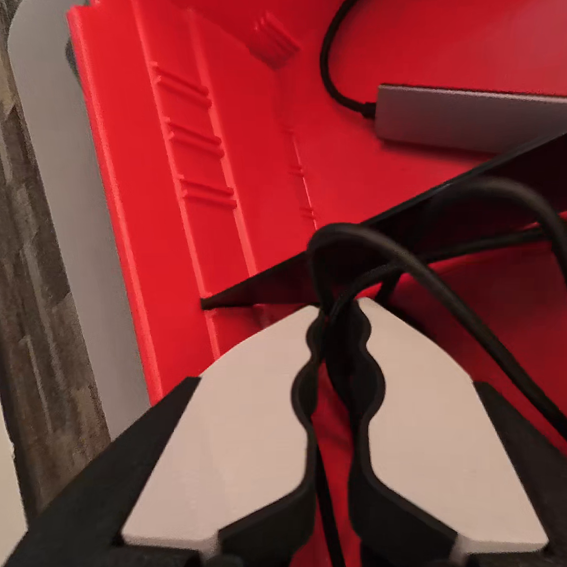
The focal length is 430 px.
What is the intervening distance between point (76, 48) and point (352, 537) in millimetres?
201

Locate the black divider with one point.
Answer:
(546, 180)

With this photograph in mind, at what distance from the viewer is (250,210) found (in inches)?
7.51

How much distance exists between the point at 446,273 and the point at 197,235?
0.101 meters

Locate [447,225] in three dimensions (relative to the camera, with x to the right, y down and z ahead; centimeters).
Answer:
(4.8, -1.6, 12.1)

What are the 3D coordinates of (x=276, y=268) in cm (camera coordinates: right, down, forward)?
(-0.1, -0.4, 13.6)

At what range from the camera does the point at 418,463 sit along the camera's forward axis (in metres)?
0.069

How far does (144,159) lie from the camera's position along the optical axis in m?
0.166

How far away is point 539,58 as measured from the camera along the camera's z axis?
16.1 cm

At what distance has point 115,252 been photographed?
34.1 centimetres

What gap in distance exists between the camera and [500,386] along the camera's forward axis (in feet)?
0.518

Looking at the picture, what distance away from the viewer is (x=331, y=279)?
0.476 ft

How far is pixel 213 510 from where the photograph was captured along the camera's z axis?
0.065m
